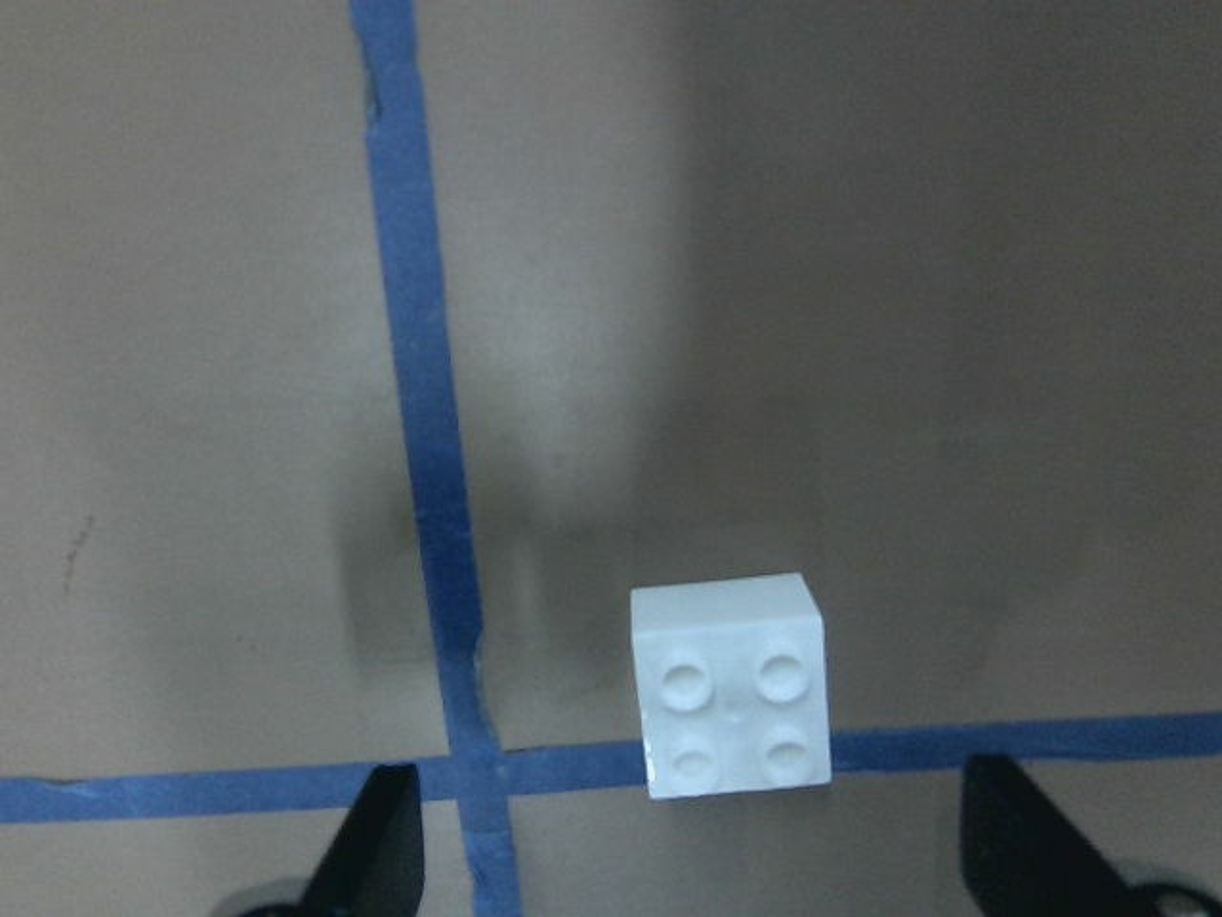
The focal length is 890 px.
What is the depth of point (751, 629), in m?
0.147
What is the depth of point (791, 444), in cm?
15.8
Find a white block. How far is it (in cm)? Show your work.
Location: (728, 654)
Edges: (722, 582), (742, 789)
Size in pixels = sqrt((742 - 722)**2 + (789 - 582)**2) = 208 px
True size ~ 3.6 cm
Depth = focal length * true size / size in pixels = 890 * 3.6 / 208 = 15.4 cm
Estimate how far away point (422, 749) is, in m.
0.176
